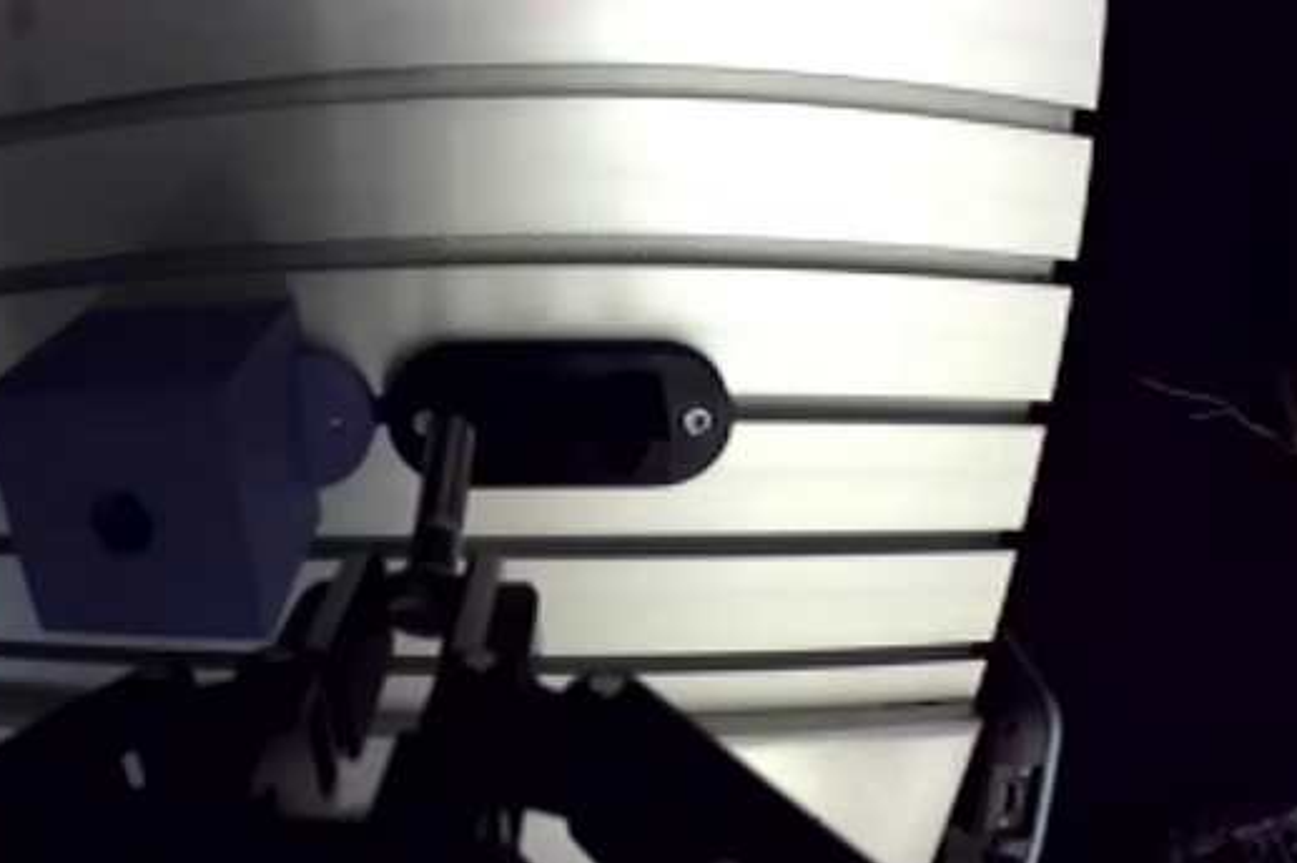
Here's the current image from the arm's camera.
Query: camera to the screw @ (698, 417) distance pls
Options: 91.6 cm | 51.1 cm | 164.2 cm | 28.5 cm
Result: 28.5 cm
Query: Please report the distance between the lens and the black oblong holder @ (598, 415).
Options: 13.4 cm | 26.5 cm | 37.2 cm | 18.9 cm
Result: 26.5 cm
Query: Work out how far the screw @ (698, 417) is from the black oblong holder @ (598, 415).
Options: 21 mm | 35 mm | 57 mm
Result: 35 mm
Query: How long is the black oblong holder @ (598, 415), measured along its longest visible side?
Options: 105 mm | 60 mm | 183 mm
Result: 105 mm
